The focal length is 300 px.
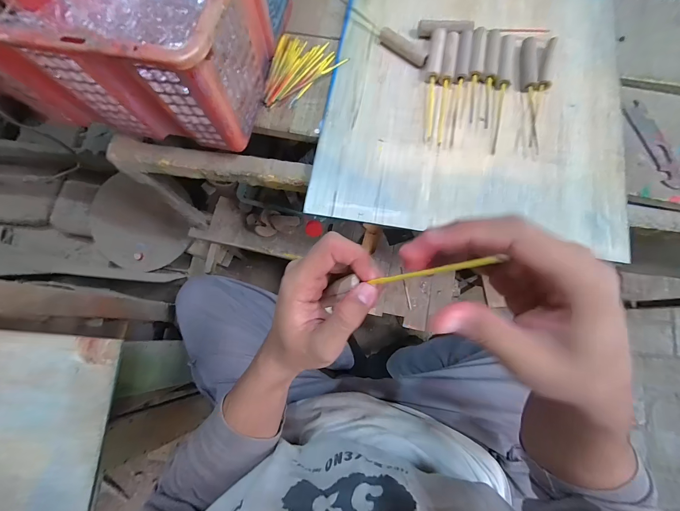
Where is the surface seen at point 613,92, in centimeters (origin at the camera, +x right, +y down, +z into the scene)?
(37.9, -22.5, 41.7)

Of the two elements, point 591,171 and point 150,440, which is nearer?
point 591,171

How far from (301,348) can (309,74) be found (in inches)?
16.24

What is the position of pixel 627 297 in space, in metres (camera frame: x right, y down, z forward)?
(0.958, 0.141, 1.004)

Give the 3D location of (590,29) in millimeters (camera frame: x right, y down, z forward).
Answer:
(371, -334, 445)

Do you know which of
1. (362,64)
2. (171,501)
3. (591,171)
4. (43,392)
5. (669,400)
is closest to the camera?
(171,501)

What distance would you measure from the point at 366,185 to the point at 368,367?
1.898 feet

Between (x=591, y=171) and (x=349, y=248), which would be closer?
(x=349, y=248)

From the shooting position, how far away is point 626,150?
0.401m

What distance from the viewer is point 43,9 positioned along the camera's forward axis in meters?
0.412

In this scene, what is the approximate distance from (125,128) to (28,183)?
100.8cm

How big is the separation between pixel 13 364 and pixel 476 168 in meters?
0.576

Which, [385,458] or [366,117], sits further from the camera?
[366,117]

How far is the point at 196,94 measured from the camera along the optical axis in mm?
310

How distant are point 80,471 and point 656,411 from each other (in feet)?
4.663

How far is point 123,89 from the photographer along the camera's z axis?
0.336m

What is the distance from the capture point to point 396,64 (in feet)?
1.445

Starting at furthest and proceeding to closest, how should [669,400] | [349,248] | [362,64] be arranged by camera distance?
1. [669,400]
2. [362,64]
3. [349,248]

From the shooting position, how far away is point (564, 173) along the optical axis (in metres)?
0.390

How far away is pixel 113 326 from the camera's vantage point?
2.085 ft

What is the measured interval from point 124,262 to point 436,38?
103.1 centimetres

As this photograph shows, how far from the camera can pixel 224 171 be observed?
1.431ft

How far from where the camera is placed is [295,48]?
0.457 metres
